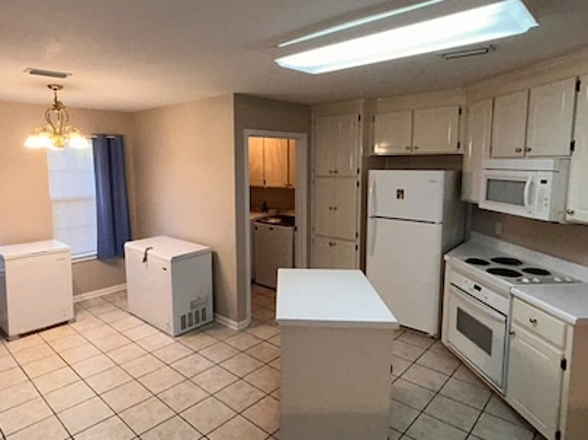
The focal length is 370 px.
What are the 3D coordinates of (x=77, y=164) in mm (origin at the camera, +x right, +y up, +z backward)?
(-2651, 676, -4260)

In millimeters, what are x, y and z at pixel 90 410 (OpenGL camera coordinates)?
(-1442, -1331, -2541)

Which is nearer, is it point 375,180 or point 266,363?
point 266,363

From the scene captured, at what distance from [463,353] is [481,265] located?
745 millimetres

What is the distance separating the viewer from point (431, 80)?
10.5 feet

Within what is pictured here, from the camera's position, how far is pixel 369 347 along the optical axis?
82.3 inches

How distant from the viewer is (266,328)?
3896 mm

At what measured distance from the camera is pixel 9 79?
8.64 feet

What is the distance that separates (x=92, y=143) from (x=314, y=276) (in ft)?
10.9

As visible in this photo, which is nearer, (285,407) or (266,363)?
(285,407)

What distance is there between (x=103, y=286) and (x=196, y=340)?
1890 mm

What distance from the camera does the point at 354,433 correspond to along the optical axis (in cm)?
218

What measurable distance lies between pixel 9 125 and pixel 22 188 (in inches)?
26.6

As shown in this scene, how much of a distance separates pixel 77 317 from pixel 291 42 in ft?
12.2

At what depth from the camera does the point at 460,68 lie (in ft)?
9.26

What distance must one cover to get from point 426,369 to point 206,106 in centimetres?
311

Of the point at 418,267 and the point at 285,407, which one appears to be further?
the point at 418,267

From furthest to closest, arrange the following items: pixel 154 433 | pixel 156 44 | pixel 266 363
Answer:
1. pixel 266 363
2. pixel 154 433
3. pixel 156 44

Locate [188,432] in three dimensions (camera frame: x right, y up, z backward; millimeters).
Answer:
(-697, -1353, -2395)

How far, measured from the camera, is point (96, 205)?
4.42 meters

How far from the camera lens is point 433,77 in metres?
3.09

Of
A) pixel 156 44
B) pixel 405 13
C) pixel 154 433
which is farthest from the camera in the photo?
pixel 154 433

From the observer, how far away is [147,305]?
3861 millimetres
